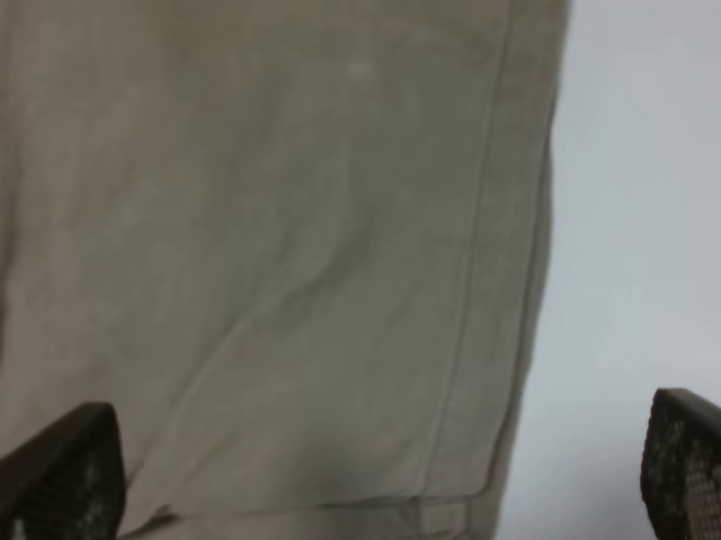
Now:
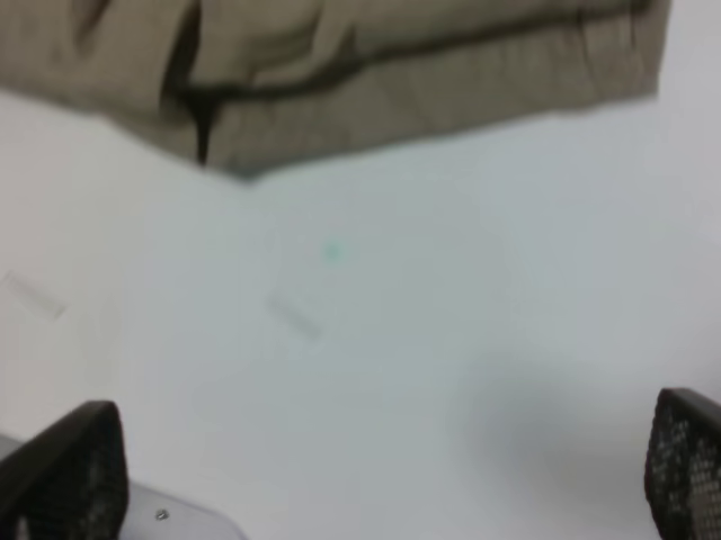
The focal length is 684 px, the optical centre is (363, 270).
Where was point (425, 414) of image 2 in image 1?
out of view
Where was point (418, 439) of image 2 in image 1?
out of view
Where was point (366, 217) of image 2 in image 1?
out of view
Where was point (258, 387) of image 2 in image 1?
out of view
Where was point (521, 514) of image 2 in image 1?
out of view
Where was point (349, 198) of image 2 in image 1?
out of view
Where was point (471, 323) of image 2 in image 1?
out of view
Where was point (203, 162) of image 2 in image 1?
out of view
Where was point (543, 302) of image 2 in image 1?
out of view
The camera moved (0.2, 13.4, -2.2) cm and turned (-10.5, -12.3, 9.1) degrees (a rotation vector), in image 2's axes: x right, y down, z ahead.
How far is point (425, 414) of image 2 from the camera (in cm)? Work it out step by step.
Match in image 1: out of view, so can't triangulate
Depth ≈ 34.3 cm
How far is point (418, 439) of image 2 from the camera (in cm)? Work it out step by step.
Match in image 1: out of view, so can't triangulate
Depth ≈ 34.6 cm
